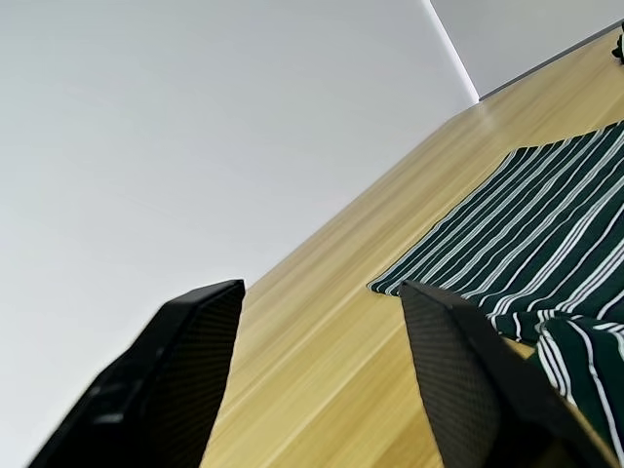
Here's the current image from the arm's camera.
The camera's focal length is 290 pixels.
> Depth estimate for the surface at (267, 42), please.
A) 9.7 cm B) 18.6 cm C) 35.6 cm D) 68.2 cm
D
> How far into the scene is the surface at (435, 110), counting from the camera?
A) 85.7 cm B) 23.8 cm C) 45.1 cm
A
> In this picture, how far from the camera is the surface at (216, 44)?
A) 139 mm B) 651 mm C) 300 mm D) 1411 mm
B
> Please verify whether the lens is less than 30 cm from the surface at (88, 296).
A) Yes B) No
B
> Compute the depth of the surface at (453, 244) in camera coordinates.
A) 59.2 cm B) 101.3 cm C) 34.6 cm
C
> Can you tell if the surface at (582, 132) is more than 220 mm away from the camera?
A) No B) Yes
B
